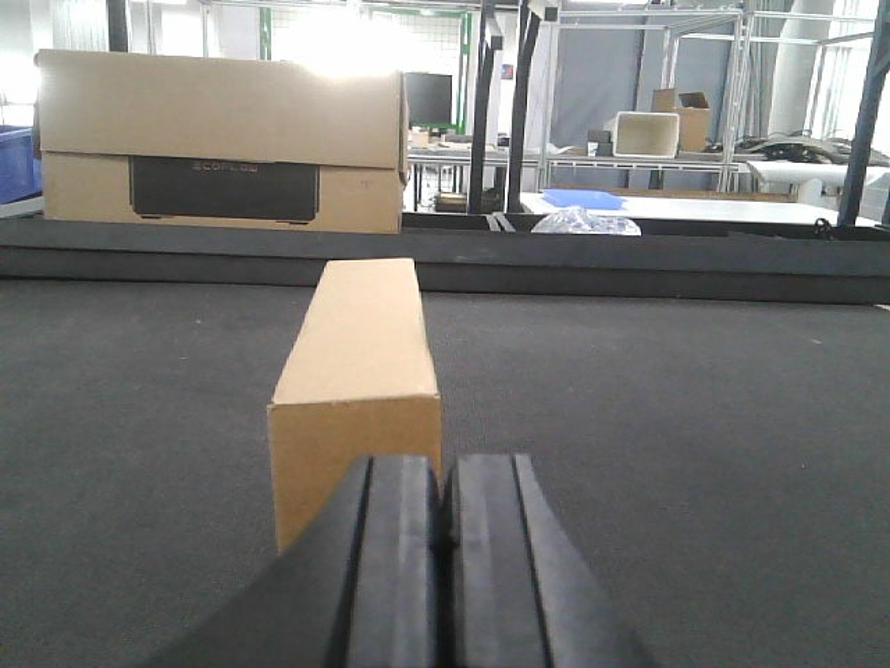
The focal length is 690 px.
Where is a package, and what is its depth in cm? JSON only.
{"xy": [359, 362], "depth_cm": 23.9}
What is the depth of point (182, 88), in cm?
90.1
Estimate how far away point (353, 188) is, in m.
0.942
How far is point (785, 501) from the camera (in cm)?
45.7
